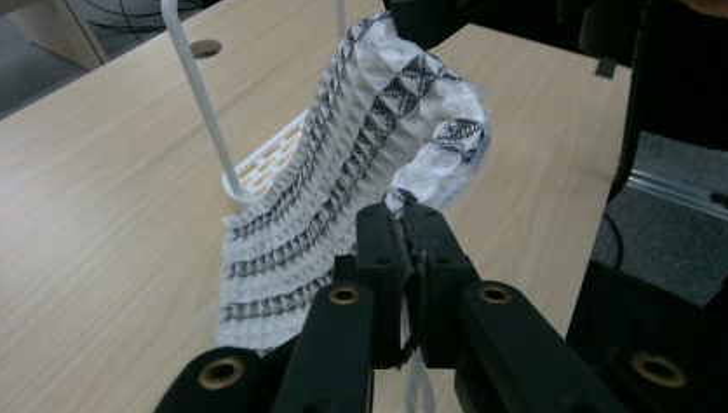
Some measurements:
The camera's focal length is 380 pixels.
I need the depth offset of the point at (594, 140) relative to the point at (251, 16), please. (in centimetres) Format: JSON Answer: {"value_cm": -16.3}
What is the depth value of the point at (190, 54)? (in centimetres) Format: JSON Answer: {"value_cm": 21.2}
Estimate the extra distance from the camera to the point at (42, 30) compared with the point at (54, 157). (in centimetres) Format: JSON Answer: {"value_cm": 114.1}
